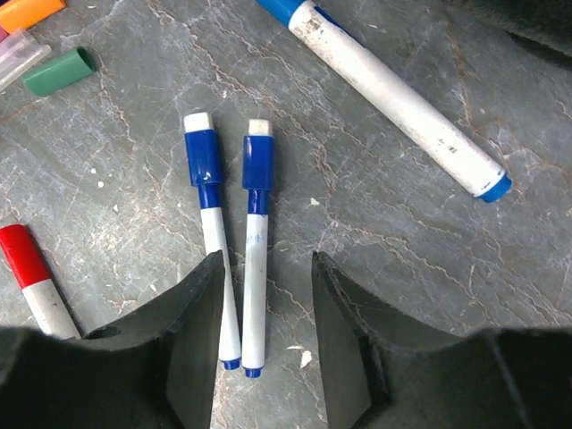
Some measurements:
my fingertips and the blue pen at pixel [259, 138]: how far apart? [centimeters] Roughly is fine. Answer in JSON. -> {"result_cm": 5}
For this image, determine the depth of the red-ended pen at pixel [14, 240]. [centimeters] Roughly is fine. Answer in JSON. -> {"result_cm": 18}
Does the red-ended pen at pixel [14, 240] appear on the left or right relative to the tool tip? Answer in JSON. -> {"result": "left"}
